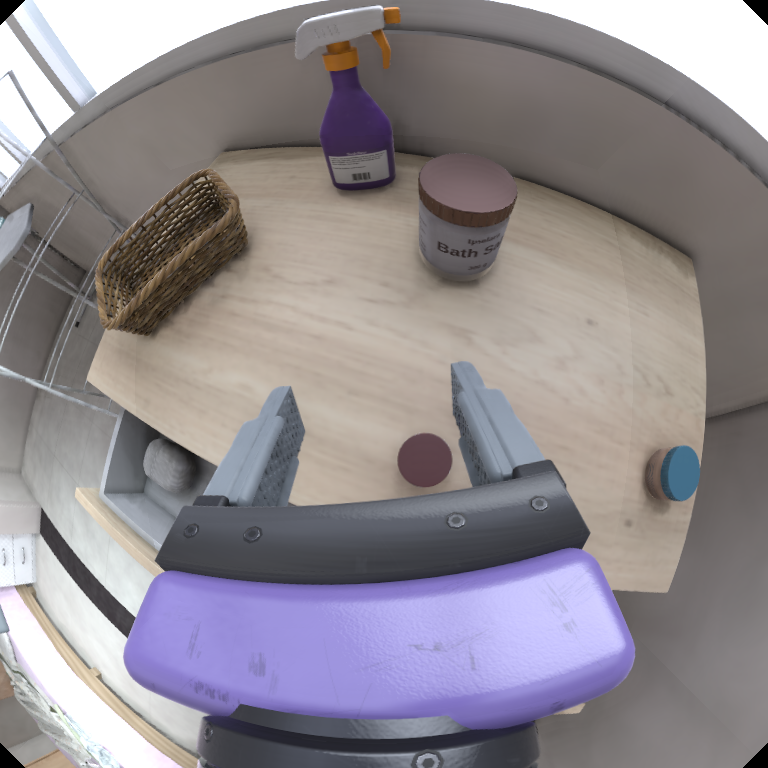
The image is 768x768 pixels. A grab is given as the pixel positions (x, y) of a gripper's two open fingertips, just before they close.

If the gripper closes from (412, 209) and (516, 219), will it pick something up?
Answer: Yes

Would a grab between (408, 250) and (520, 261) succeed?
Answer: No

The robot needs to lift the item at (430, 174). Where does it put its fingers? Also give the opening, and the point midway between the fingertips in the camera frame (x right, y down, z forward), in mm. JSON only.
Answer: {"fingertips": [[413, 197], [514, 216]], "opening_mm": 90, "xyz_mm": [70, -154, 238]}

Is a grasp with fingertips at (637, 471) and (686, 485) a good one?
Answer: Yes

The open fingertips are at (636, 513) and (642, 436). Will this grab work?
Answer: No

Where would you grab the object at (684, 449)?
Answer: [[661, 510], [665, 437]]

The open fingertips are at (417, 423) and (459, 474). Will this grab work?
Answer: Yes

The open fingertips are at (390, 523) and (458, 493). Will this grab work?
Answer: No

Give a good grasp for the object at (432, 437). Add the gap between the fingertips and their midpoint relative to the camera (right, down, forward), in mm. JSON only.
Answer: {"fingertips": [[413, 423], [434, 497]], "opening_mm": 58, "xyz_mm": [30, 57, 229]}

